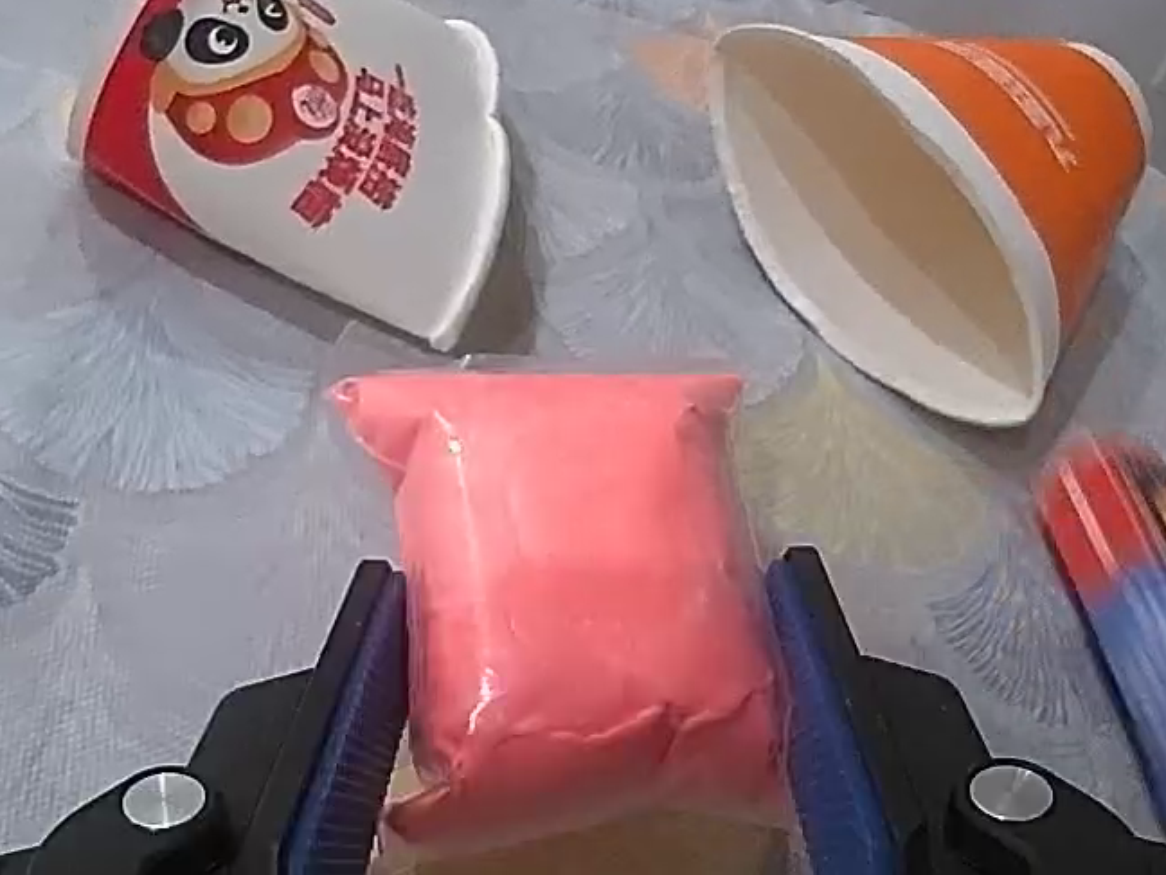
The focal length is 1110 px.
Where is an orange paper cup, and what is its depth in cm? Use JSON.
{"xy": [929, 198], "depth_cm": 22.2}
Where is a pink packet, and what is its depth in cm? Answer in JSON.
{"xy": [578, 564], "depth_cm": 11.8}
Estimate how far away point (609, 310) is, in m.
0.223
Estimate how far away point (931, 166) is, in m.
0.218
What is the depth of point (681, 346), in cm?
22.3
